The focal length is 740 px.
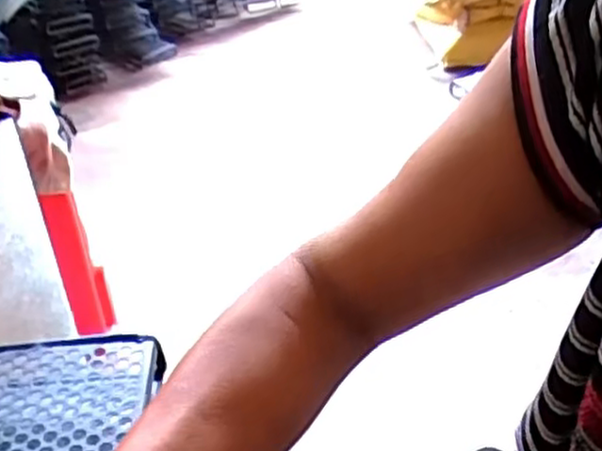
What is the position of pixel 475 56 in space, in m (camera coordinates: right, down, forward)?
(0.593, -0.574, 2.532)

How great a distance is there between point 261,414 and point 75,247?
984mm

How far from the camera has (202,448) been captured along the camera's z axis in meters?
0.317

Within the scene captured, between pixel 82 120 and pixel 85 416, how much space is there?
1612 mm

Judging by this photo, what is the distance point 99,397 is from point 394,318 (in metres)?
0.205

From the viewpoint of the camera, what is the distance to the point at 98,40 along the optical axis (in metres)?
1.881

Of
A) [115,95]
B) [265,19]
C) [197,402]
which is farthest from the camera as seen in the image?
[265,19]

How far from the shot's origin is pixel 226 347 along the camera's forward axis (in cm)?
34.5

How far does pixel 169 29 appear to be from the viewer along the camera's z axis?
2150mm

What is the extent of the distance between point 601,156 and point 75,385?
0.350 metres

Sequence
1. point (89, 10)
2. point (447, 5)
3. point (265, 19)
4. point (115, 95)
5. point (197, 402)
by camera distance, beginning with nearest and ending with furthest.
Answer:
point (197, 402)
point (89, 10)
point (115, 95)
point (447, 5)
point (265, 19)

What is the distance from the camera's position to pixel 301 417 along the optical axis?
36.9cm

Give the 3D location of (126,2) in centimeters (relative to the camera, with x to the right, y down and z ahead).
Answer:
(-44.1, -56.5, 188.6)

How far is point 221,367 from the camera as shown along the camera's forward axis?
338mm

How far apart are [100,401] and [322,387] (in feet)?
0.530

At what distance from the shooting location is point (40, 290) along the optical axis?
2.173 feet

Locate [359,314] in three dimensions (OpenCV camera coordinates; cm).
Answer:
(2.9, 4.5, 37.6)

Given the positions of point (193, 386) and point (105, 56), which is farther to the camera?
point (105, 56)

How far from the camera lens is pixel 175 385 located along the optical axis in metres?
0.332

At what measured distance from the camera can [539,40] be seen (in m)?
0.277

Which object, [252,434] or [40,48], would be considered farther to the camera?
[40,48]

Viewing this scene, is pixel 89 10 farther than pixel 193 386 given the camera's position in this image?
Yes

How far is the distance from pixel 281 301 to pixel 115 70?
1736 mm
